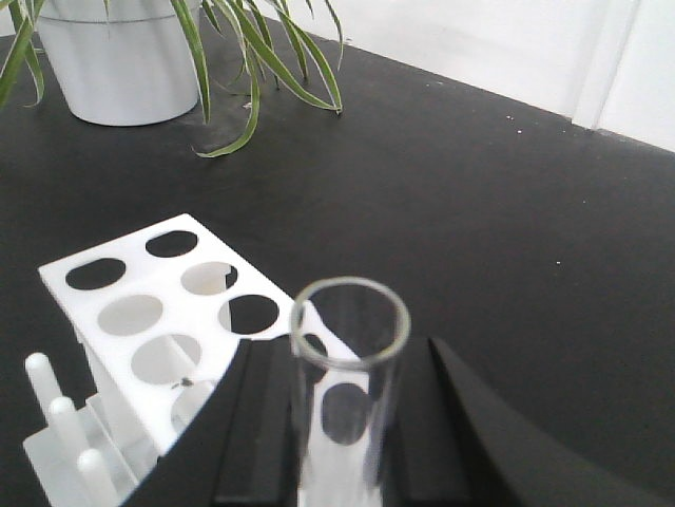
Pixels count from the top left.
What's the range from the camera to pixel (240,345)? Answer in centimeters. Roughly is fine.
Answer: The depth is 11 cm.
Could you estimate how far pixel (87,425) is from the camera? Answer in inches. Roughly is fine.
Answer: I'd estimate 11 in.
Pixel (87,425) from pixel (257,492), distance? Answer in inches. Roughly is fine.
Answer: 10 in or so.
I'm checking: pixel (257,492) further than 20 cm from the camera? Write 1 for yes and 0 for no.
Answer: 0
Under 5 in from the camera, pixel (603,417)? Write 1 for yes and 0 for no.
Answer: 0
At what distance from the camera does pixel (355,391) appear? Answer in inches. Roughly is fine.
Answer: About 3 in from the camera.
